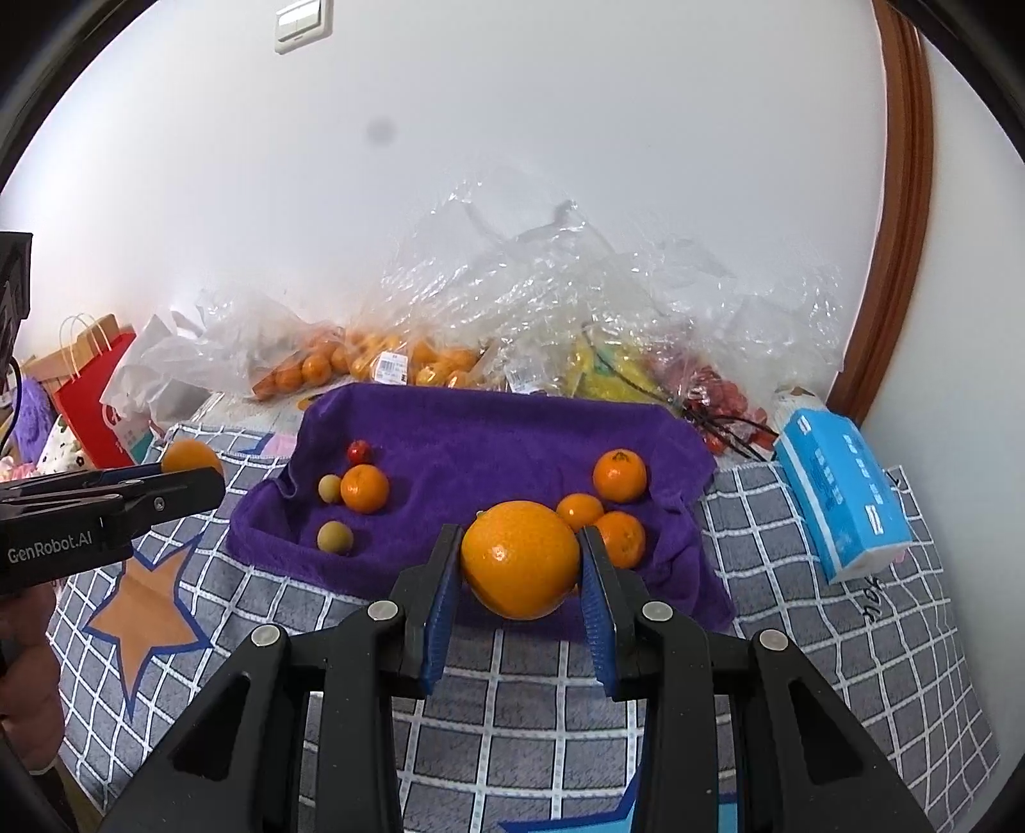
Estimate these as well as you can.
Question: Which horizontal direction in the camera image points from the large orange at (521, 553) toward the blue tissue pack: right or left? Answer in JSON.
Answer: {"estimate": "right"}

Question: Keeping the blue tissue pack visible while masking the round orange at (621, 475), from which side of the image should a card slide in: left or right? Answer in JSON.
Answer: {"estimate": "left"}

